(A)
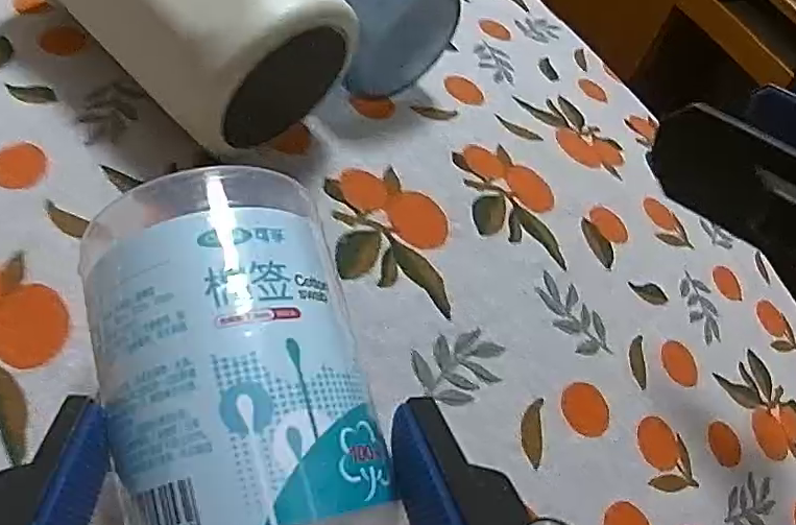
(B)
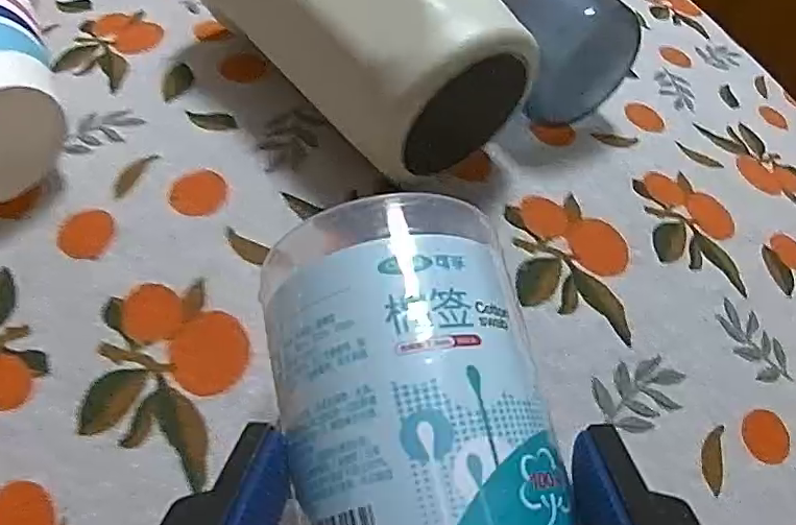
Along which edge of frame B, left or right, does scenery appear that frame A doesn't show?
left
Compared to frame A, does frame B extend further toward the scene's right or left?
left
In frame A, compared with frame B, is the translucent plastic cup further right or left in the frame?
left
